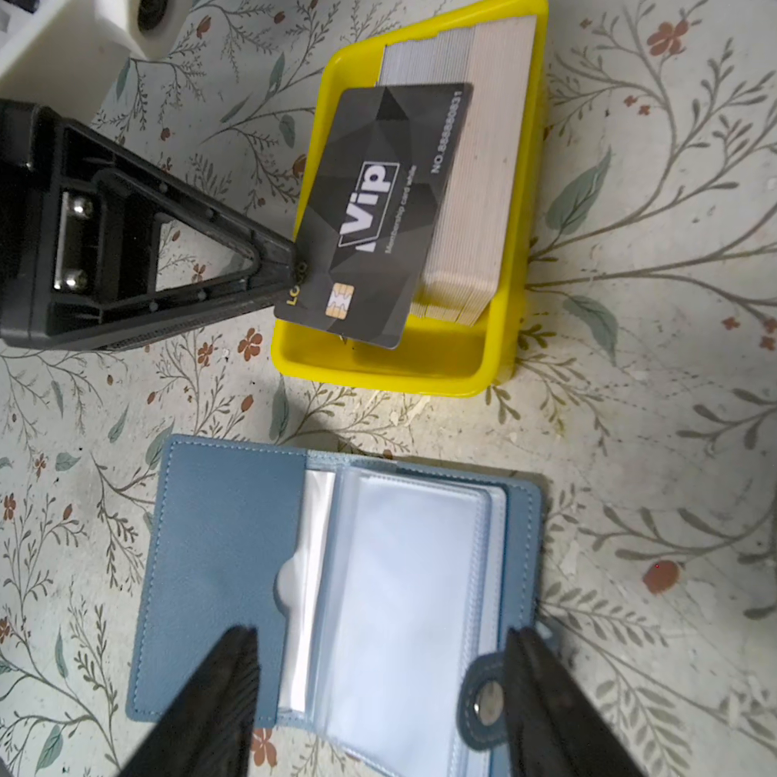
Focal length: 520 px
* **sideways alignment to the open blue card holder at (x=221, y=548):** left: 6.4 cm
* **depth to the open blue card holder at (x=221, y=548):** 19.9 cm
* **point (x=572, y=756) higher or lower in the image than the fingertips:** lower
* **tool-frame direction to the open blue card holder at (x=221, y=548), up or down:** down
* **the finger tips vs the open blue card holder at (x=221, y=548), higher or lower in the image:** lower
